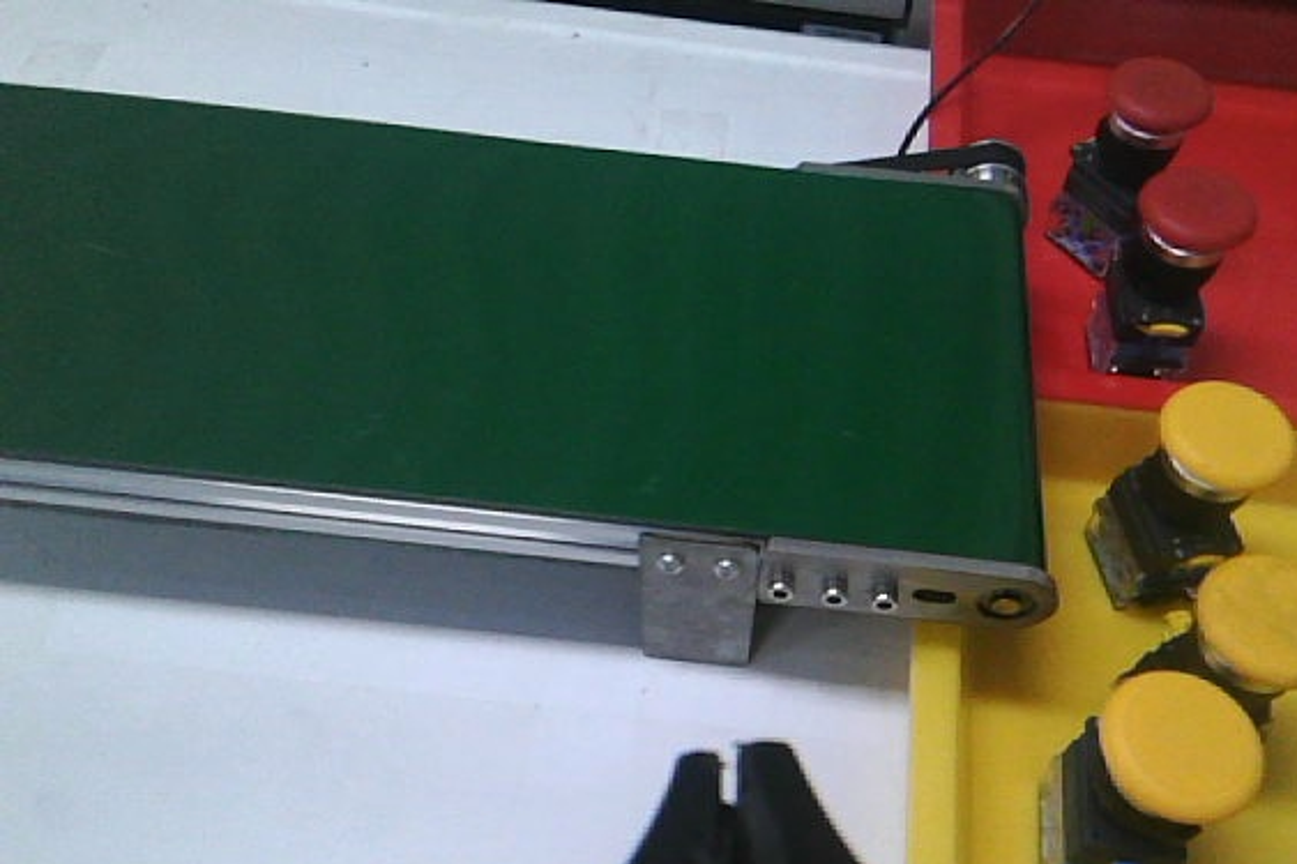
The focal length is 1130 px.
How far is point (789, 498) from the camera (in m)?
0.31
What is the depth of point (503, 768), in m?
0.34
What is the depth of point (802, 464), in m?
0.32
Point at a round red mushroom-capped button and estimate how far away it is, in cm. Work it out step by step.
Pixel: (1194, 208)
Edge pixels: (1138, 205), (1257, 217)
Size in pixels = sqrt((1257 - 1138)^2 + (217 - 205)^2) = 120 px
True size ≈ 3.8 cm
Depth = focal length * true size / size in pixels = 1130 * 3.8 / 120 = 35.8 cm
